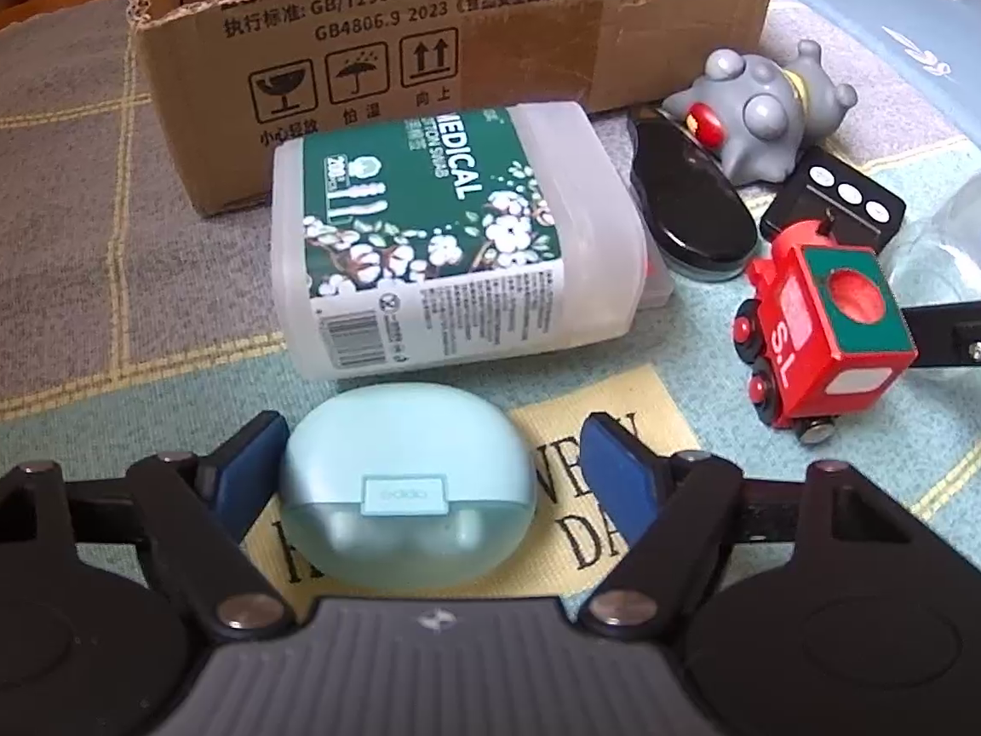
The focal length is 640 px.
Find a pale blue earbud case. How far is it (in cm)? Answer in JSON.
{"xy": [408, 498], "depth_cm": 12.2}
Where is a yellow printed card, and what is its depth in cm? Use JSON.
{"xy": [648, 401], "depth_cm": 16.8}
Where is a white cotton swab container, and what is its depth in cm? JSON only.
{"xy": [453, 238], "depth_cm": 13.4}
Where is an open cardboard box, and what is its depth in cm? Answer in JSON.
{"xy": [444, 60], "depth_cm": 19.9}
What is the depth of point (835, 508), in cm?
7.7
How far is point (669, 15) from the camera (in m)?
0.219
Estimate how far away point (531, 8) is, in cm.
19.6
